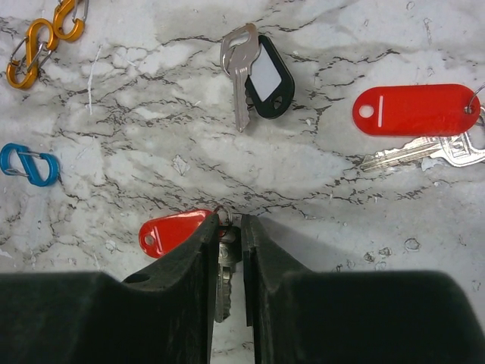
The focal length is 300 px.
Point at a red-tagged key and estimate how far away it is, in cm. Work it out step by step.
Pixel: (427, 110)
Edge pixels: (416, 86), (416, 136)
Apparent size = 136 - 86 = 50 px
Actual size ≈ 2.2 cm
Distance from the camera = focal length * actual size / apparent size = 300 * 2.2 / 50 = 13.2 cm
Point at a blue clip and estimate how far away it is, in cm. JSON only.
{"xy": [26, 155], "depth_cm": 19.7}
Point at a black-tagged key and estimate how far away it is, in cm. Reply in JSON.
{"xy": [270, 83], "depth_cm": 13.5}
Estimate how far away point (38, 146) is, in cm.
20.0
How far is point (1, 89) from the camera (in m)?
0.211
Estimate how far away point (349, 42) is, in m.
0.139
